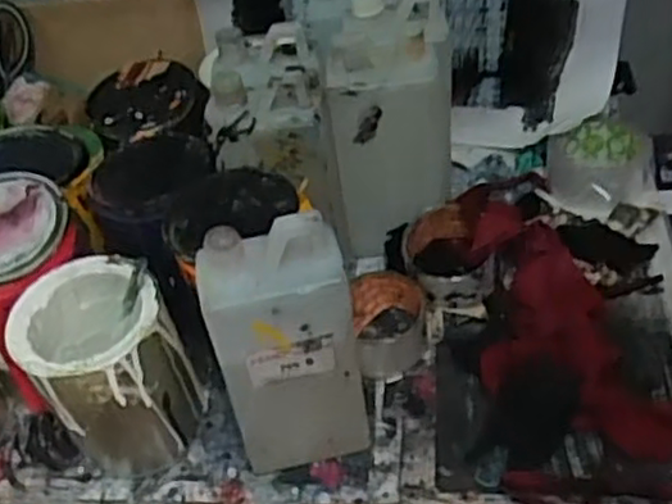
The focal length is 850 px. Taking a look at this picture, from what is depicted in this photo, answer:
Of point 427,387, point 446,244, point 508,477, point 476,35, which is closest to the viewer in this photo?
point 508,477

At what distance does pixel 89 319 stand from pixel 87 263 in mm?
68

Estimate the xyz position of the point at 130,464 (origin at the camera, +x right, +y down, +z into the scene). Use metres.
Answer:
(-0.160, 0.166, 0.657)

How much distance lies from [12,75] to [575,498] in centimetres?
67.7

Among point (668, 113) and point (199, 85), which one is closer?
point (199, 85)

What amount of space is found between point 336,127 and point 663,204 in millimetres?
333

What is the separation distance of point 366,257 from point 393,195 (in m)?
0.069

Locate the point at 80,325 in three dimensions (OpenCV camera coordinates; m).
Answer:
(-0.205, 0.059, 0.676)

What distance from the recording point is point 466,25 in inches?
32.76

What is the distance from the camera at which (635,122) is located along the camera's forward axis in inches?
35.00

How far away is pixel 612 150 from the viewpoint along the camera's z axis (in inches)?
33.97

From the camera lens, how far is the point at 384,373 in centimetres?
69.8

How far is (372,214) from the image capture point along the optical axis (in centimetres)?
77.4

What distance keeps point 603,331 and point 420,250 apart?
6.82 inches

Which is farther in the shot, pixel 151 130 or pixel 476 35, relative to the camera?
pixel 476 35

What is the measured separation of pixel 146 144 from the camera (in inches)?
28.69

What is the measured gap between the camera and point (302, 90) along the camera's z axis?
654 mm

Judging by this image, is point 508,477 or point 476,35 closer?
point 508,477

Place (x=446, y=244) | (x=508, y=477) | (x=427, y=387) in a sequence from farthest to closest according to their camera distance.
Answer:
(x=446, y=244)
(x=427, y=387)
(x=508, y=477)

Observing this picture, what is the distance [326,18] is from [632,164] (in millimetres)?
320

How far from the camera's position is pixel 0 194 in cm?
66.6

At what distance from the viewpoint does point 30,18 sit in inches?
33.41

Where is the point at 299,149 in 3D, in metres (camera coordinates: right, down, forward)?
(-0.028, -0.080, 0.659)
